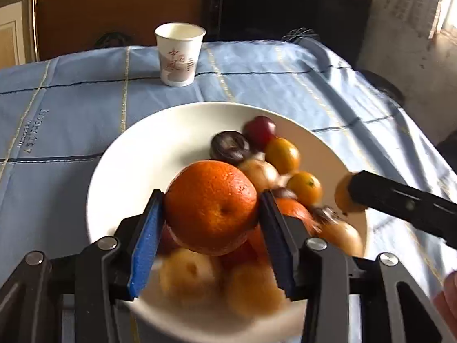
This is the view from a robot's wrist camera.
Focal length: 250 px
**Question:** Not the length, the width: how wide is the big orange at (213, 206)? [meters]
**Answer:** 0.042

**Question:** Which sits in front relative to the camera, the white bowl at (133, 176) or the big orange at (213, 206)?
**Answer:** big orange

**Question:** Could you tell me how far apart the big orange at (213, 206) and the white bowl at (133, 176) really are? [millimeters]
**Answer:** 148

